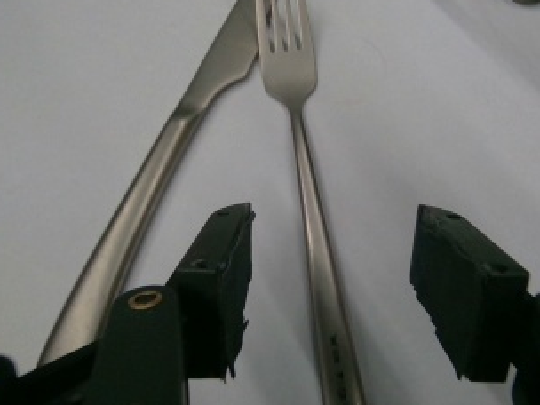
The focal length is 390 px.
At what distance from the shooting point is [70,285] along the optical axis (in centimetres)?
13.7

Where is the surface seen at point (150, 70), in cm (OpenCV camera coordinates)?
(-5.2, -5.8, 17.4)

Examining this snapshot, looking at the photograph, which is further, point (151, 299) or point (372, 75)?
point (372, 75)

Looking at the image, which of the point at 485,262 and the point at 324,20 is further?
the point at 324,20

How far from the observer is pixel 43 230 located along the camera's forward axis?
0.482 ft

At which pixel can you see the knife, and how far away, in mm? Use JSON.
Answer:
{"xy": [150, 205], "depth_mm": 144}

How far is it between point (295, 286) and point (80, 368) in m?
0.077

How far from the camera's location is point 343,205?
0.459 ft

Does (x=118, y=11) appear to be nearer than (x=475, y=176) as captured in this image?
No

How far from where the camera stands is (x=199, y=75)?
0.168m

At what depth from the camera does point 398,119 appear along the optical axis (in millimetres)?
152

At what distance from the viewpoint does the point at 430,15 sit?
0.172m

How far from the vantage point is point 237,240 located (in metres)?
0.082

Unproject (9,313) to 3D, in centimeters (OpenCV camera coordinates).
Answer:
(-8.8, 3.7, 13.5)

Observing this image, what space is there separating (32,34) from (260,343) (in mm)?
178

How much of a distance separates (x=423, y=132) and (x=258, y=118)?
66mm

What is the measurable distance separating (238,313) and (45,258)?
0.095m

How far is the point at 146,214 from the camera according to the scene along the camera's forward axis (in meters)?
0.143
